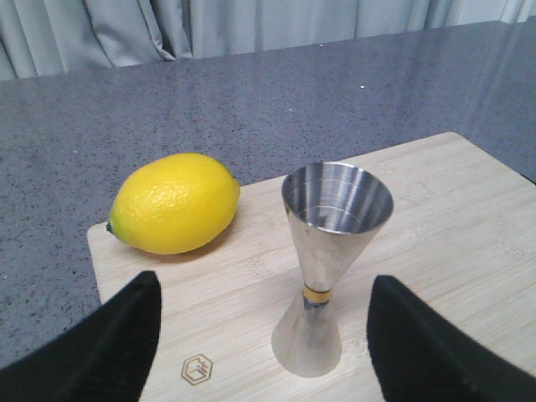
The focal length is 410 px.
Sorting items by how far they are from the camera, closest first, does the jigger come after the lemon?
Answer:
no
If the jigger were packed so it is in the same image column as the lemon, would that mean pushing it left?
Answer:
yes
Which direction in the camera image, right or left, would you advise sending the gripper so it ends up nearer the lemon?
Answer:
left
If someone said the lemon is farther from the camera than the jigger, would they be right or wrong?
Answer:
right
